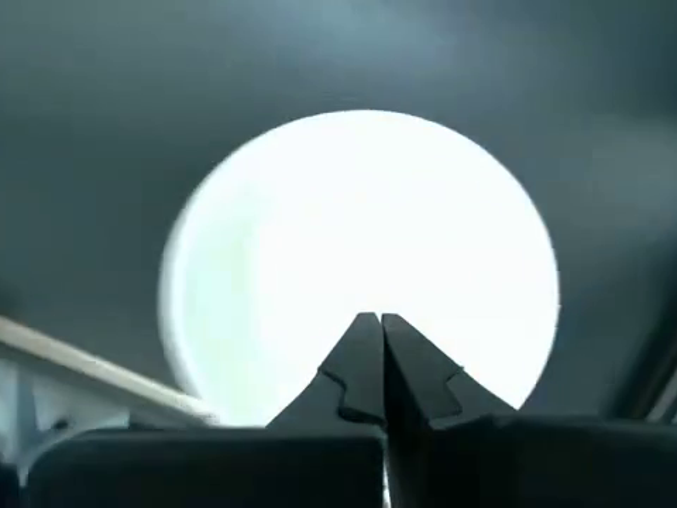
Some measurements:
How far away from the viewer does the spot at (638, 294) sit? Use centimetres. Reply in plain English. The depth of the spot at (638, 294) is 26.7 cm.
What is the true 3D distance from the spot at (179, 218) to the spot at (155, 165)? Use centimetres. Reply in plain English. The actual distance between the spot at (179, 218) and the spot at (155, 165) is close to 3.4 cm.
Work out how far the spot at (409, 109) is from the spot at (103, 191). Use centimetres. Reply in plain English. The 3D distance between the spot at (409, 109) and the spot at (103, 191) comes to 18.8 cm.
